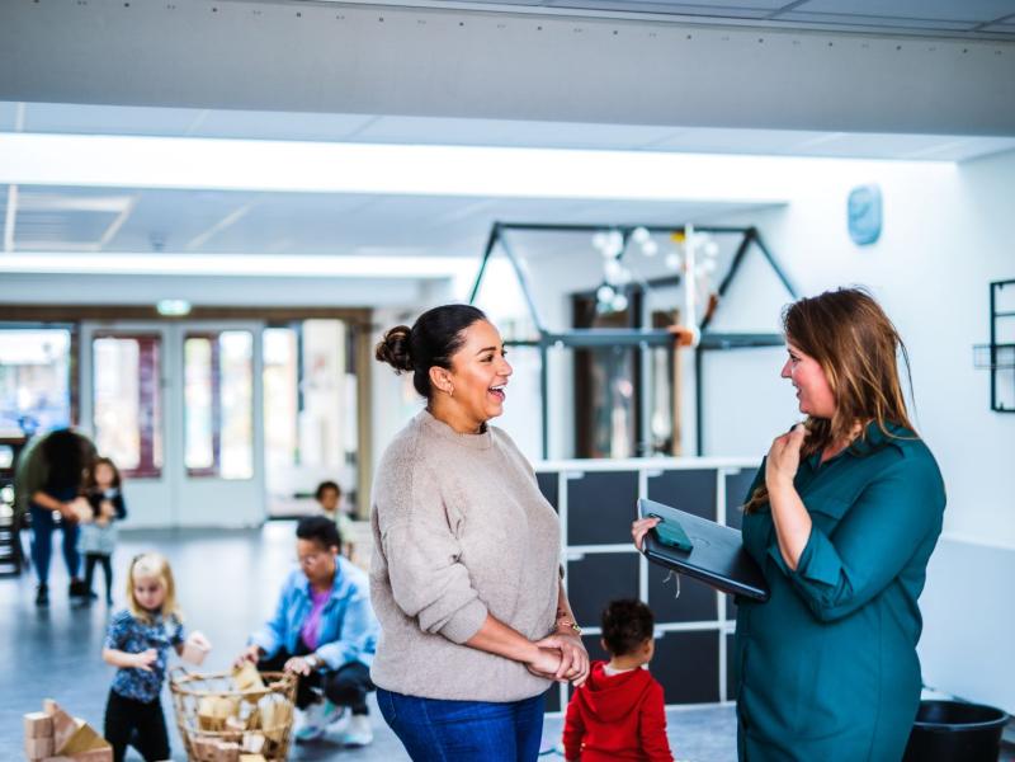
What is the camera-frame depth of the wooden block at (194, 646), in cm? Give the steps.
Edges: (204, 635), (185, 662)
Physical size across the view ~ 12.0 cm
Apparent size = sqrt((204 - 185)**2 + (662 - 635)**2) = 33 px
Focal length ~ 1270 px
Depth = focal length * physical size / apparent size = 1270 * 12.0 / 33 = 461.8 cm
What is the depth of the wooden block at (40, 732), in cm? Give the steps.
Edges: (37, 711), (40, 759)
Physical size across the view ~ 15.1 cm
Apparent size = sqrt((40 - 37)**2 + (759 - 711)**2) = 48 px
Depth = focal length * physical size / apparent size = 1270 * 15.1 / 48 = 399.5 cm
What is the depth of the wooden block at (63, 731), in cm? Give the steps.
Edges: (57, 708), (62, 754)
Physical size across the view ~ 15.0 cm
Apparent size = sqrt((62 - 57)**2 + (754 - 708)**2) = 46 px
Depth = focal length * physical size / apparent size = 1270 * 15.0 / 46 = 414.1 cm
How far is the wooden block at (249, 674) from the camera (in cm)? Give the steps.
Edges: (233, 685), (265, 685)
Physical size across the view ~ 11.8 cm
Apparent size = 265 - 233 = 32 px
Depth = focal length * physical size / apparent size = 1270 * 11.8 / 32 = 468.3 cm
